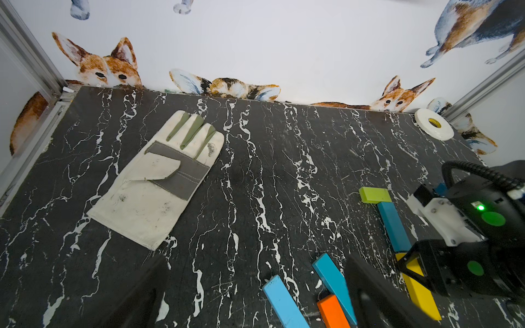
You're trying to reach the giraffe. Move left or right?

right

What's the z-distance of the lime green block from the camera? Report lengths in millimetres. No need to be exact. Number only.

394

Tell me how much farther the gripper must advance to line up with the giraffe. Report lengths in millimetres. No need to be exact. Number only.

204

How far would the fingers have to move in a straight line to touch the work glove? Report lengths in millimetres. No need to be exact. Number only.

293

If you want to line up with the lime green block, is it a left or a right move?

right

